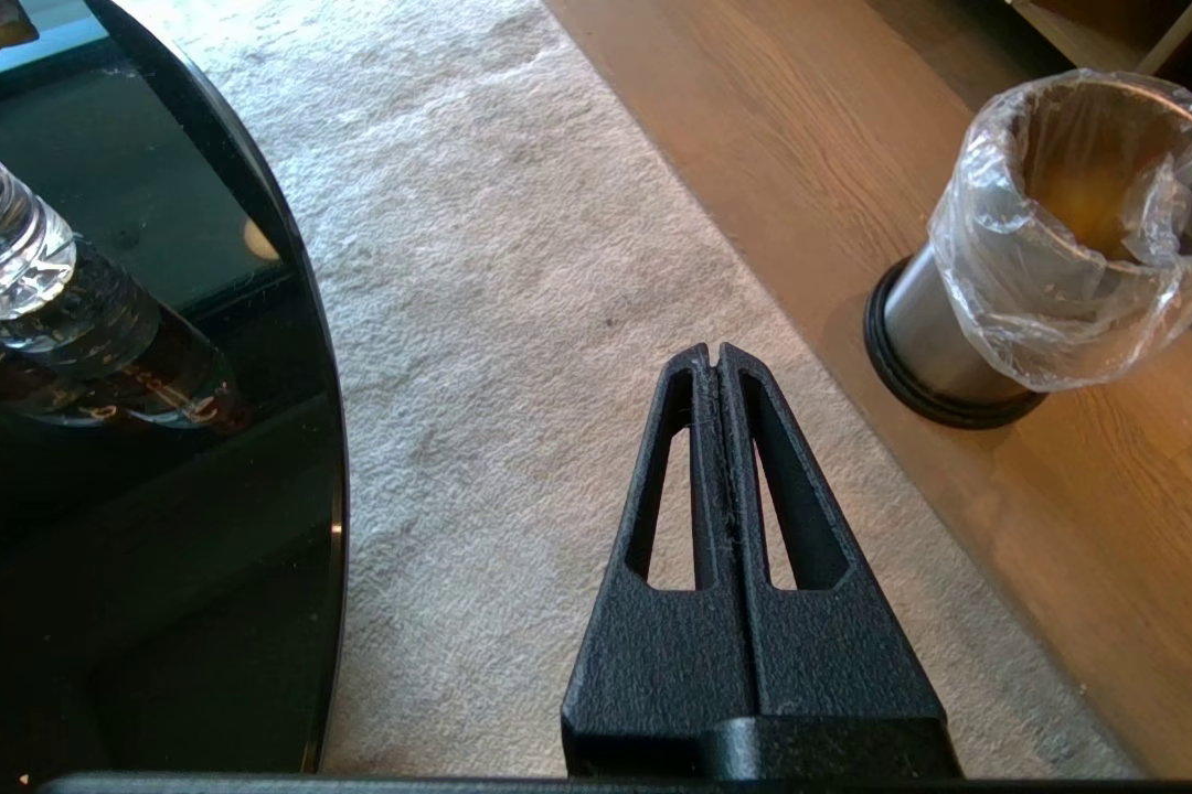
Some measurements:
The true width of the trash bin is 20.2 cm.
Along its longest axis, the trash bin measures 36.2 cm.
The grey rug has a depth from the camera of 85.6 cm.
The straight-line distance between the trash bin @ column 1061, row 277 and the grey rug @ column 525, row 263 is 56.0 cm.
